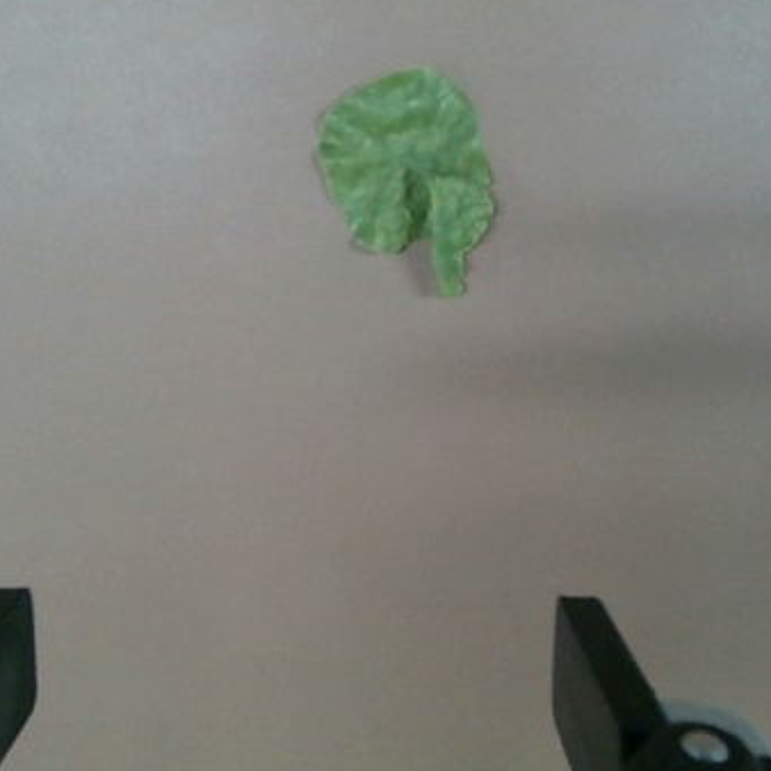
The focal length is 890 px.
tool tip to the green leaf @ (402, 153) along axis: 39.8 cm
end effector lateral offset to the green leaf @ (402, 153): right 4.1 cm
Vertical direction from the gripper's centerline to the green leaf @ (402, 153) in wrist view: up
